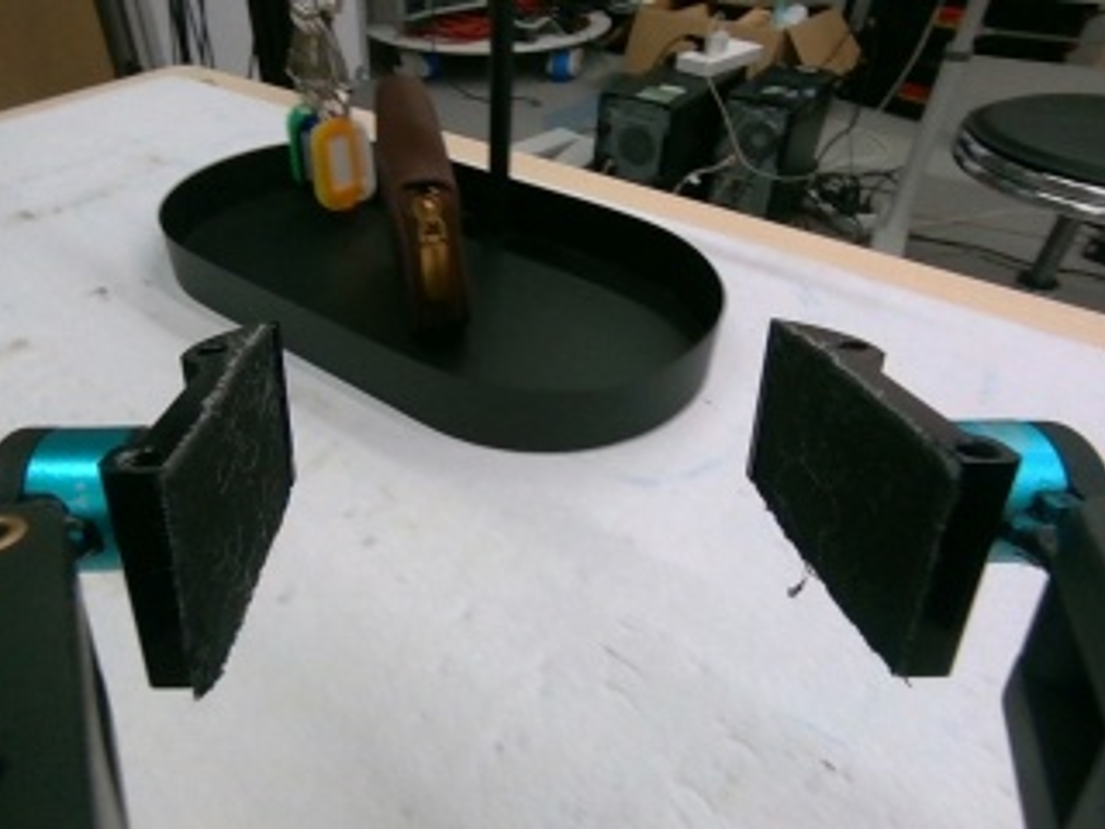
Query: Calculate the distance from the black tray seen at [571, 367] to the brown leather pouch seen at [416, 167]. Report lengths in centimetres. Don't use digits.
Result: Ten centimetres
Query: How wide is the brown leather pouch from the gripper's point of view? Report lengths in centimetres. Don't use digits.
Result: Three centimetres
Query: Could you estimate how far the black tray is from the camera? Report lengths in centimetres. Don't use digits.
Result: Thirty-two centimetres
